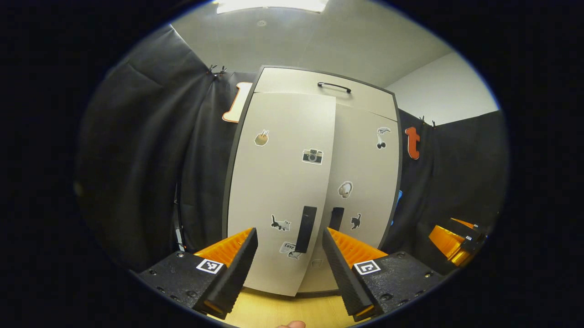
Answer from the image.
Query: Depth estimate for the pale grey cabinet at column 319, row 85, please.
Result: The pale grey cabinet at column 319, row 85 sits about 15.8 in away.
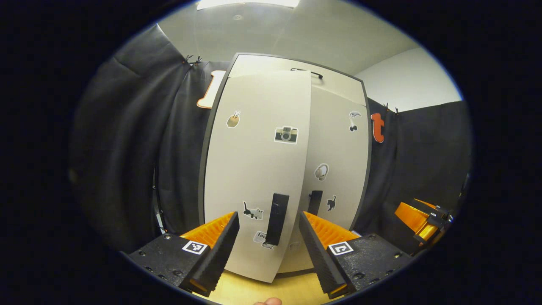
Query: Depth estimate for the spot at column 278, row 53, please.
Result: The spot at column 278, row 53 sits about 48.3 in away.
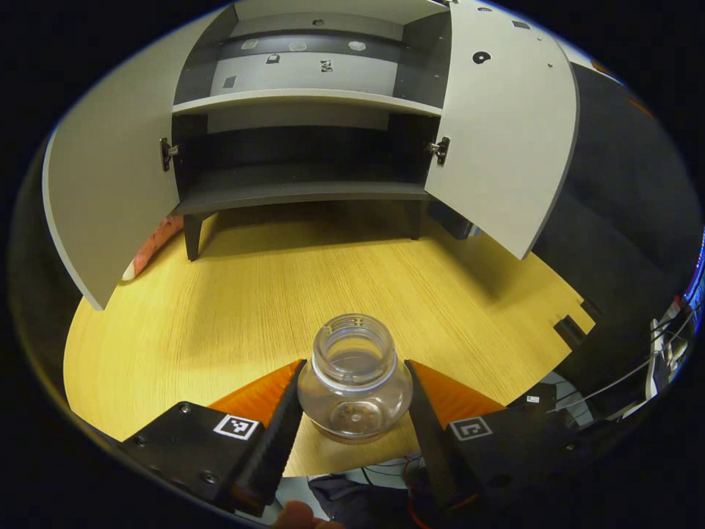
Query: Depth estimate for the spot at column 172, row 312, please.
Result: The spot at column 172, row 312 sits about 10.5 in away.
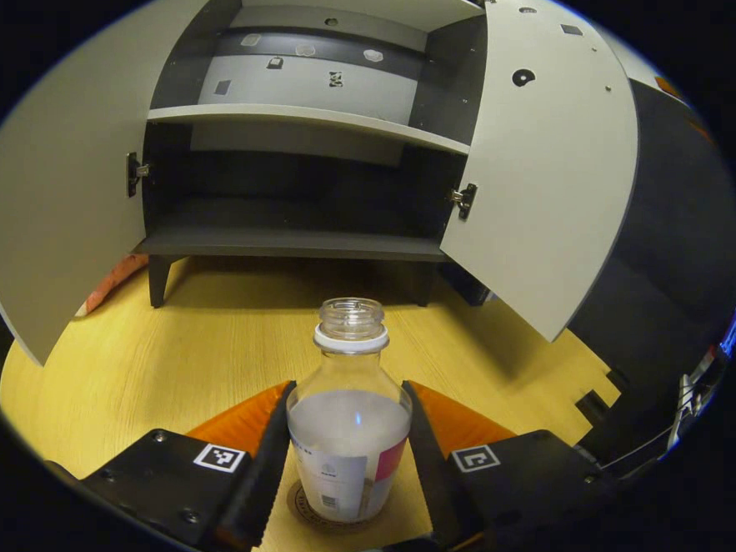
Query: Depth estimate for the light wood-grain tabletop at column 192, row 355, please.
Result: The light wood-grain tabletop at column 192, row 355 sits about 10.2 in away.
